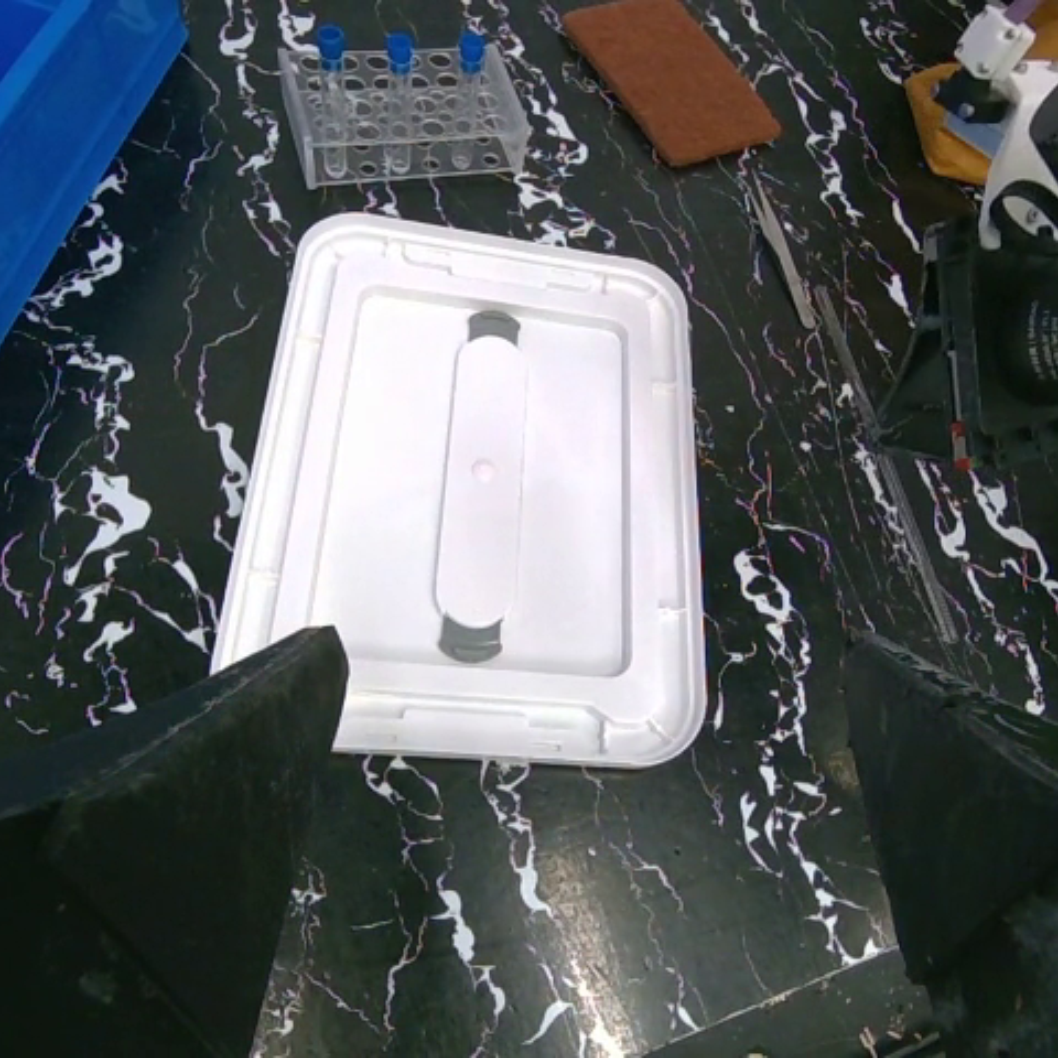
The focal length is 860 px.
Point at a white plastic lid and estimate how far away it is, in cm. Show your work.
Location: (474, 497)
Endpoints: (255, 466), (696, 541)
Apparent size = √((696 − 255)² + (541 − 466)²) = 447 px
True size ≈ 21.9 cm
Distance from the camera = focal length × true size / apparent size = 860 × 21.9 / 447 = 42.1 cm
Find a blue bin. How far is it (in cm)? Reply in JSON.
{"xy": [18, 98], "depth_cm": 37.7}
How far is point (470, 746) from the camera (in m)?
0.376
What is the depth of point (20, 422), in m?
0.402
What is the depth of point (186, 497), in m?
0.405
